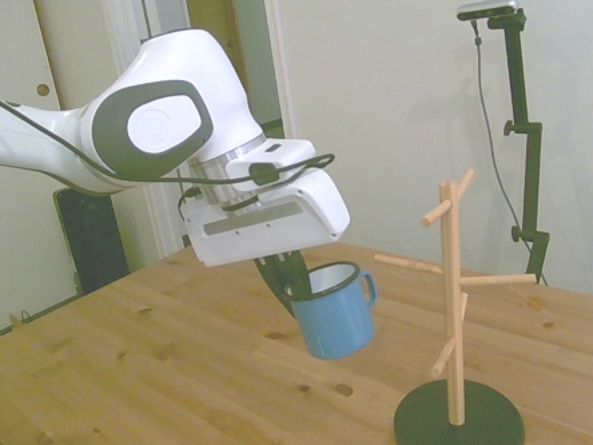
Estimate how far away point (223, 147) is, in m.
0.53
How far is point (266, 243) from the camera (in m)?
0.57
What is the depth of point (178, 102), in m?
0.48
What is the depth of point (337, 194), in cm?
54.2
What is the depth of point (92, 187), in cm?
53.4
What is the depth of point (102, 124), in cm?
45.0
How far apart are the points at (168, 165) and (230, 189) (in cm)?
7.7
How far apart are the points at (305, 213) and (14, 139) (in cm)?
28.8
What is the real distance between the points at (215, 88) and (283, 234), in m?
0.17
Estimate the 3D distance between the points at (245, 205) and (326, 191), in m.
0.09
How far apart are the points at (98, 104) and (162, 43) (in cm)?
9.1
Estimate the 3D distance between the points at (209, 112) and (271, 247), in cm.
16.4
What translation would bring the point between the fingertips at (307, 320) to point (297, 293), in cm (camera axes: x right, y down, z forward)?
-1.1, -3.6, -2.2
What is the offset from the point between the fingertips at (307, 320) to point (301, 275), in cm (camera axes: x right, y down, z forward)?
-0.7, -5.6, -2.1
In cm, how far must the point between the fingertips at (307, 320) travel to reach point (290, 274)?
6.7
